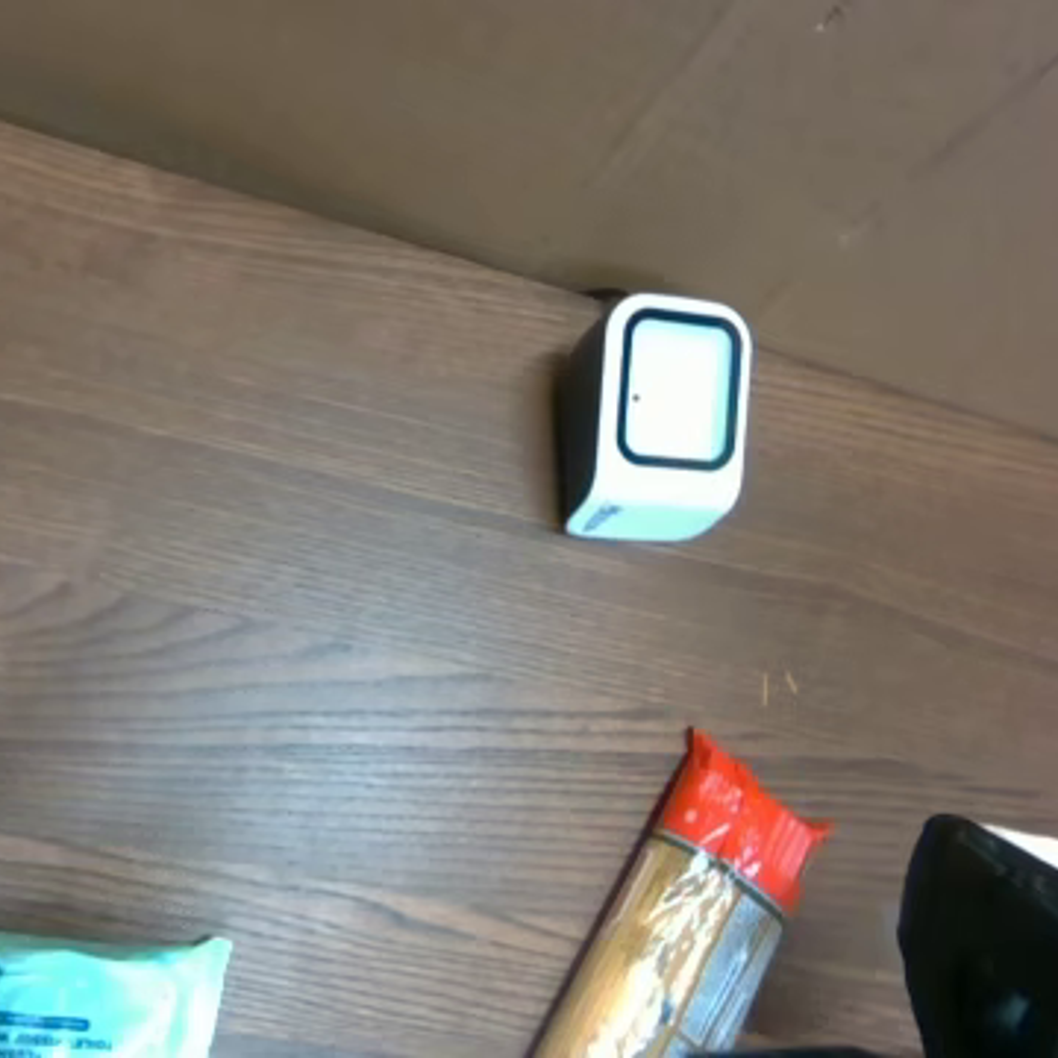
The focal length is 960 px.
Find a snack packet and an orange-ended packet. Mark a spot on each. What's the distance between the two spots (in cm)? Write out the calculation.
Snack packet: pixel (33, 997), depth ≈ 40.5 cm
Orange-ended packet: pixel (665, 983), depth ≈ 49.4 cm
Gap in the image plane ≈ 29.8 cm
Depth gap = 49.4 - 40.5 = 8.9 cm
Straight-line distance = sqrt(gap in the image plane^2 + depth gap^2) = sqrt(29.8^2 + 8.9^2) = 31.1 cm
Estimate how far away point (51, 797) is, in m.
0.453
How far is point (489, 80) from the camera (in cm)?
46.9
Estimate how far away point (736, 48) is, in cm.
42.7
